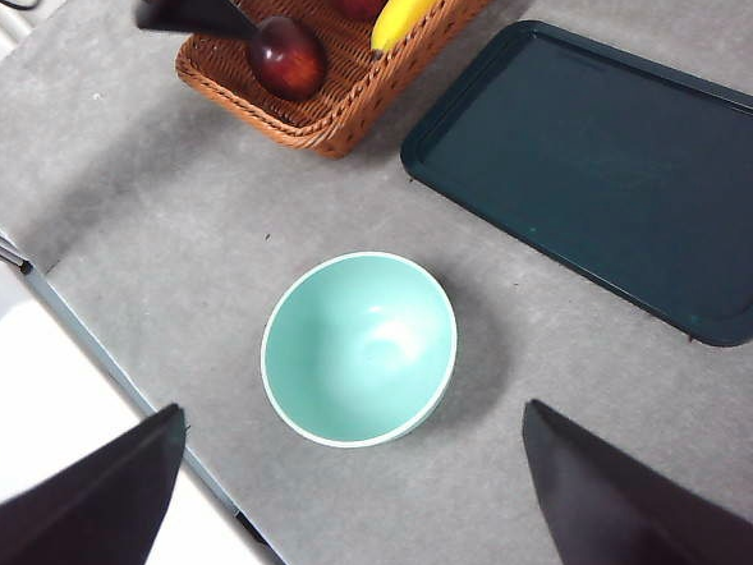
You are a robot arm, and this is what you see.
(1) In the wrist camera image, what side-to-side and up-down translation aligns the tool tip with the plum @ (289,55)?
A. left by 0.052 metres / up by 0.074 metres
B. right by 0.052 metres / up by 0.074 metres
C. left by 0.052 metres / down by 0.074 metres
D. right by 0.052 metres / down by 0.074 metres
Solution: A
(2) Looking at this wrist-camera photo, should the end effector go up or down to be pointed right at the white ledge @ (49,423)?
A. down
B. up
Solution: A
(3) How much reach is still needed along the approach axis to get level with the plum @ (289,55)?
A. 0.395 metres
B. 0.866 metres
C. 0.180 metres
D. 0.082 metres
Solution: A
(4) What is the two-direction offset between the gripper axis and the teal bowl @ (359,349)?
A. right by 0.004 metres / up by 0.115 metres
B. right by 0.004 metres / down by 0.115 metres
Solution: B
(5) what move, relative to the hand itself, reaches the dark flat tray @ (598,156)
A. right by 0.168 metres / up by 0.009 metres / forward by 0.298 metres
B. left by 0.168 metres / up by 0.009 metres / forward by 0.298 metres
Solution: A
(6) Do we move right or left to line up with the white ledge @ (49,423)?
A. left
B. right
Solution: A
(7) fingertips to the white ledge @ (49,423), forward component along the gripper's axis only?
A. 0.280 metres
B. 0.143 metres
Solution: A
